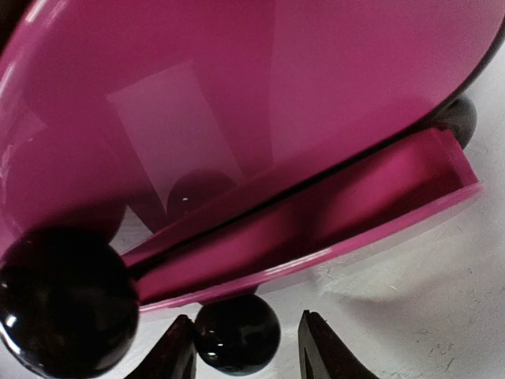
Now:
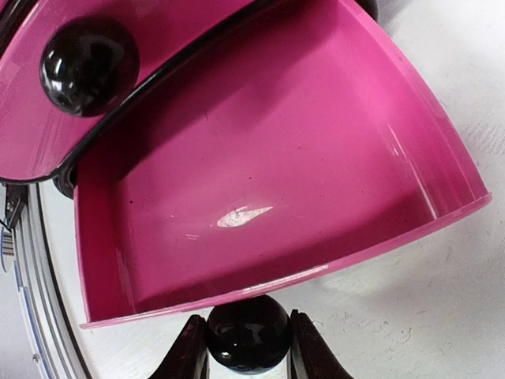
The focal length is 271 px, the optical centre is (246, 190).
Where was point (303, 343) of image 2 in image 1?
on the gripper
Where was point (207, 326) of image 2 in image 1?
on the gripper
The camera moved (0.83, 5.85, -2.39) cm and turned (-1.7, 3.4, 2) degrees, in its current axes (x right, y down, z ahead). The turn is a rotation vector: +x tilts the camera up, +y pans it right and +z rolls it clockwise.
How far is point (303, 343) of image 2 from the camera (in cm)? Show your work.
Same point in image 1: it moves with the camera, so can't triangulate
Depth by eye ≈ 7.3 cm
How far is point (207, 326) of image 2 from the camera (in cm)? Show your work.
Same point in image 1: it moves with the camera, so can't triangulate
Depth by eye ≈ 8.4 cm
